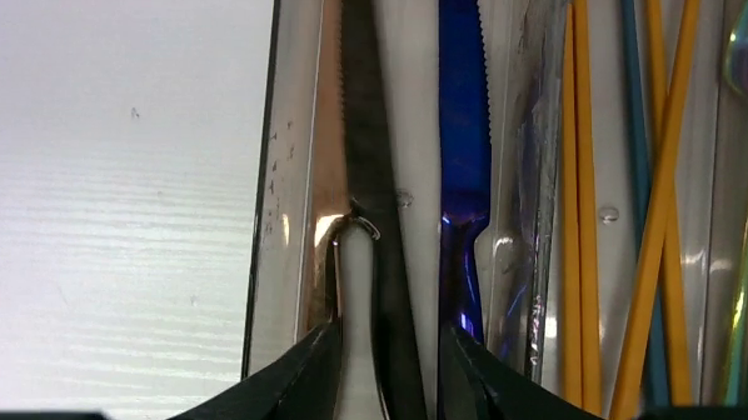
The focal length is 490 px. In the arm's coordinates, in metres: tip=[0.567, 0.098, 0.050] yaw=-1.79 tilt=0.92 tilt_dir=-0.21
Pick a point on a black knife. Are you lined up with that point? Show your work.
Black knife: pixel (367, 119)
Going straight down, the gripper lands at: (390, 326)
Offset right in the image: about -0.009 m
Offset up in the image: about 0.080 m
Image right, in the arm's axes = (cos(yaw), sin(yaw)) = (cos(-1.79), sin(-1.79)) = (-0.217, -0.976)
Image up, in the arm's axes = (-sin(yaw), cos(yaw)) = (0.976, -0.217)
Move = offset right * image right + offset up * image up = -0.009 * (-0.217, -0.976) + 0.080 * (0.976, -0.217) = (0.080, -0.009) m
Goal = tip + move = (0.567, 0.098) + (0.080, -0.009) = (0.647, 0.089) m
Distance to move = sqrt(0.080^2 + (-0.009)^2) = 0.081 m
Lined up (within 0.02 m)? 0.081 >= 0.02, so no
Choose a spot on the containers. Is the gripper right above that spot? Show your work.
Containers: pixel (272, 218)
Going straight down, the gripper lands at: (390, 326)
Offset right in the image: about -0.046 m
Offset up in the image: about 0.043 m
Image right, in the arm's axes = (cos(yaw), sin(yaw)) = (cos(-1.79), sin(-1.79)) = (-0.217, -0.976)
Image up, in the arm's axes = (-sin(yaw), cos(yaw)) = (0.976, -0.217)
Move = offset right * image right + offset up * image up = -0.046 * (-0.217, -0.976) + 0.043 * (0.976, -0.217) = (0.052, 0.036) m
Goal = tip + move = (0.567, 0.098) + (0.052, 0.036) = (0.619, 0.134) m
Distance to move = sqrt(0.052^2 + 0.036^2) = 0.063 m
Lined up (within 0.02 m)? 0.063 >= 0.02, so no
